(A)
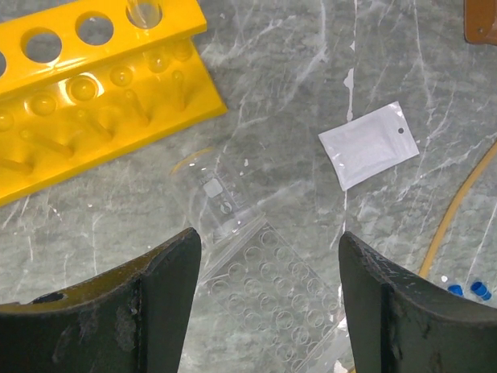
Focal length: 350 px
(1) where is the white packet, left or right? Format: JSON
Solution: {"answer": "right"}
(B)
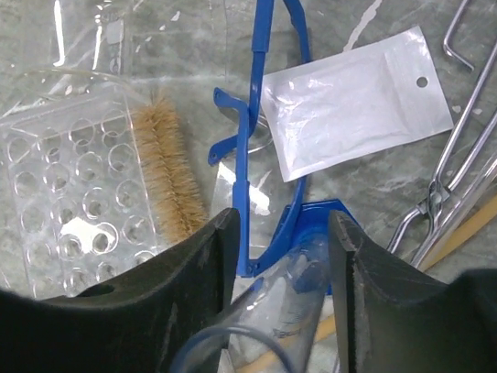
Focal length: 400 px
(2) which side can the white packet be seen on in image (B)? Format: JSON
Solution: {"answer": "right"}
